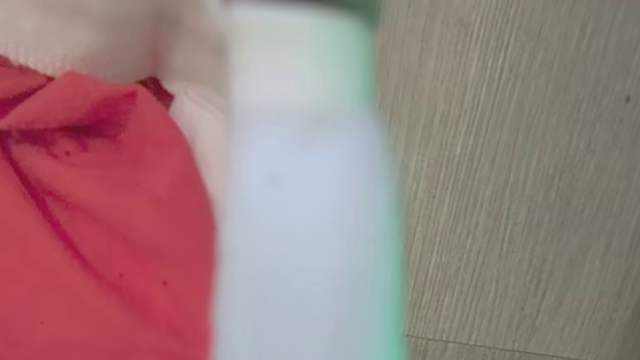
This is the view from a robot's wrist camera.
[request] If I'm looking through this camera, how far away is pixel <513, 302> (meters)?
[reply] 0.255 meters
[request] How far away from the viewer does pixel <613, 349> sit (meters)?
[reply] 0.255 meters
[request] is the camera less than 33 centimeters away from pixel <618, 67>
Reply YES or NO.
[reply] YES
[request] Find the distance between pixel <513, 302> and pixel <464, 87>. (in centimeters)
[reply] 9.7 centimeters
